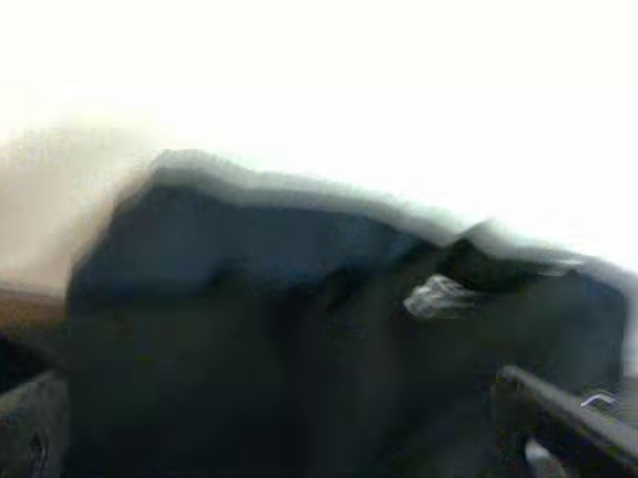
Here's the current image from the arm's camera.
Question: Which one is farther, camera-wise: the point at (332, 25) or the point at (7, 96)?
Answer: The point at (7, 96)

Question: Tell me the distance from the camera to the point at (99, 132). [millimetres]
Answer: 183 mm

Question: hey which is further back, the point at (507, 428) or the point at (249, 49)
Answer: The point at (249, 49)

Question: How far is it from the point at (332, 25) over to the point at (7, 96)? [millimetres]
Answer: 143 mm

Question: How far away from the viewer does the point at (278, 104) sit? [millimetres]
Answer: 166 mm

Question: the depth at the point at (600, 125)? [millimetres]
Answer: 161 mm

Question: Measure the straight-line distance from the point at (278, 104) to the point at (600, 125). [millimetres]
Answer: 116 mm

